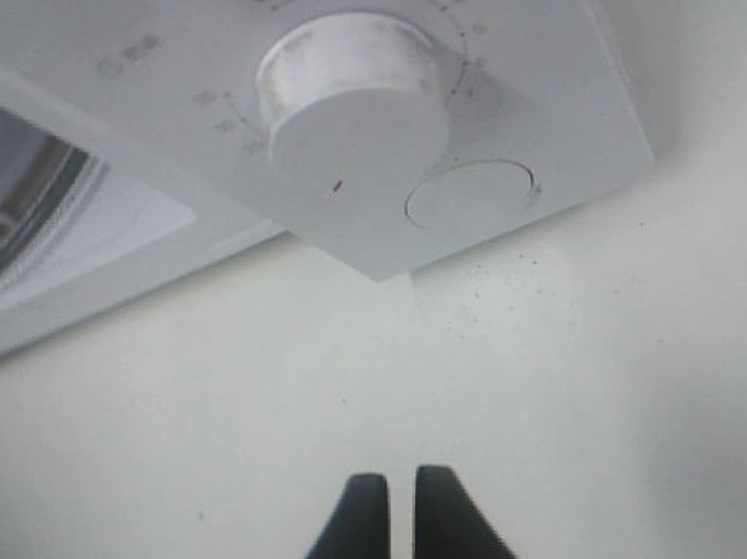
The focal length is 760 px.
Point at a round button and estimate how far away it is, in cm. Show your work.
Position in the image: (473, 194)
Endpoints: (408, 213), (530, 178)
Apparent size = √((530 - 408)² + (213 - 178)²) = 127 px
True size ≈ 3.4 cm
Depth = focal length · true size / apparent size = 760 · 3.4 / 127 = 20.3 cm
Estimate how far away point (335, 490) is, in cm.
24.2
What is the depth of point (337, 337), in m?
0.260
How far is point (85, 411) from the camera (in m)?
0.294
